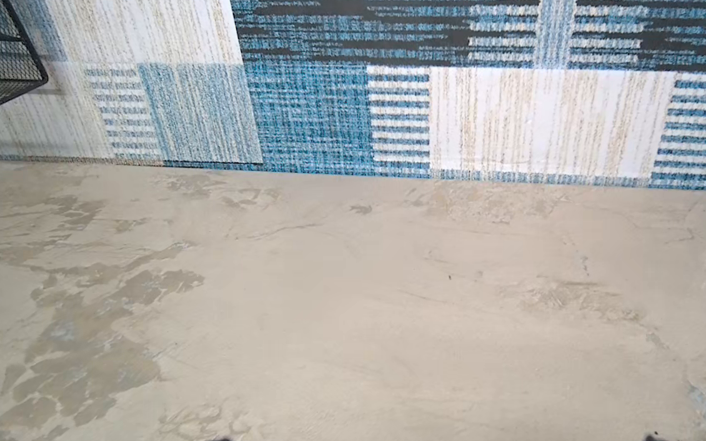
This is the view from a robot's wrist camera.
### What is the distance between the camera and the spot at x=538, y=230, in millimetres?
359 mm.

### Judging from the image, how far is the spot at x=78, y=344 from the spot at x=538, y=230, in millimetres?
355 mm.

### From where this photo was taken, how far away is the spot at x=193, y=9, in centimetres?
49.7 cm.

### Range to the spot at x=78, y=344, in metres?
0.322 m.

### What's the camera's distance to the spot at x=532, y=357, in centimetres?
25.1 cm.

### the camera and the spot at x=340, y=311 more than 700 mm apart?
No.

